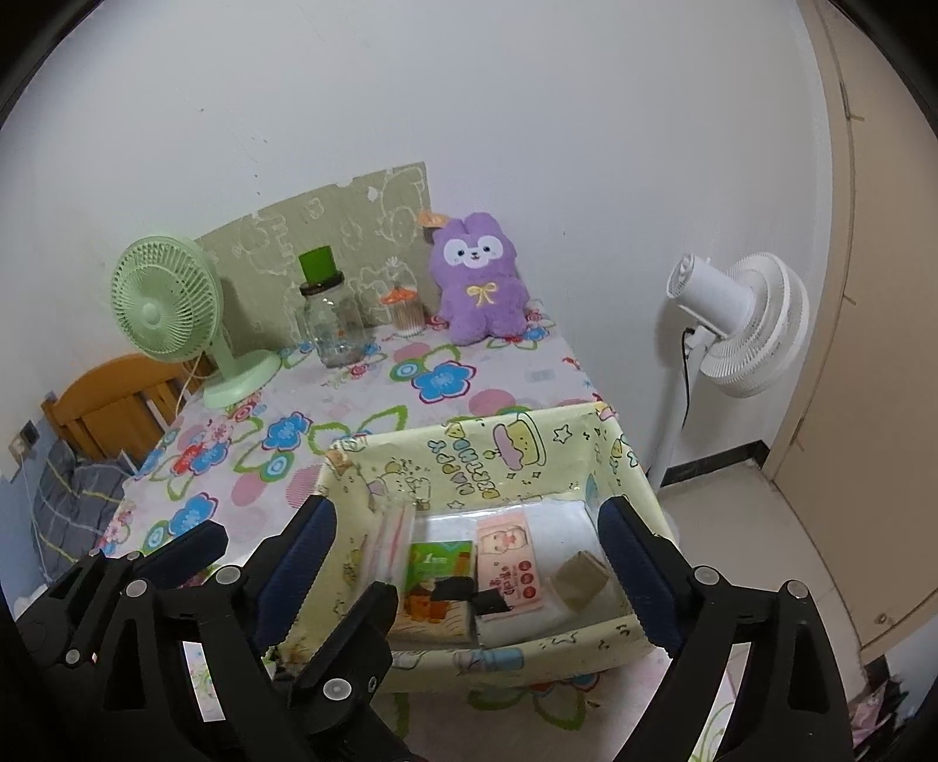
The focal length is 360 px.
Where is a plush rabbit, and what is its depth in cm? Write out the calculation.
Location: (483, 302)
Endpoints: (439, 285), (516, 270)
Span in the image = √((516 − 439)² + (285 − 270)²) = 78 px
True span ≈ 12.0 cm
Depth = focal length × true span / span in the image = 360 × 12.0 / 78 = 55.4 cm
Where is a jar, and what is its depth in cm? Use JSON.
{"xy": [327, 318], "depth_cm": 50.7}
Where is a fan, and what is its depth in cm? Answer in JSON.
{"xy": [167, 302], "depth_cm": 36.8}
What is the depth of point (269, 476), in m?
0.37
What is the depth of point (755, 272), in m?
0.47
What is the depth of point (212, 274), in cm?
39.6
